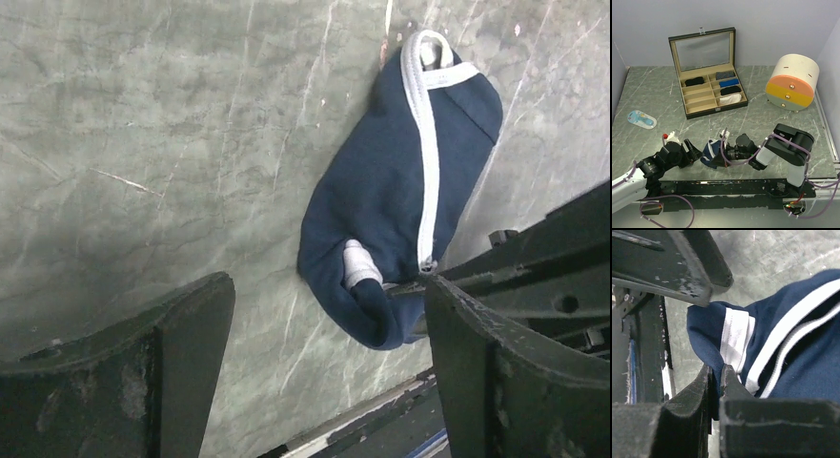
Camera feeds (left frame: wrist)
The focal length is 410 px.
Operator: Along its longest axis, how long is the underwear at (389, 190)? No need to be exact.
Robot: Around 5 inches
